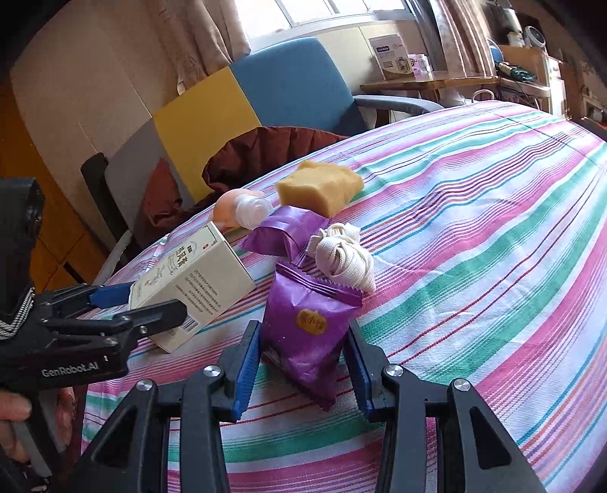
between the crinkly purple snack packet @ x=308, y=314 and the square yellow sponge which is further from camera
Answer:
square yellow sponge
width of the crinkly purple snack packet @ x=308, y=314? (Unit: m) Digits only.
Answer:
0.038
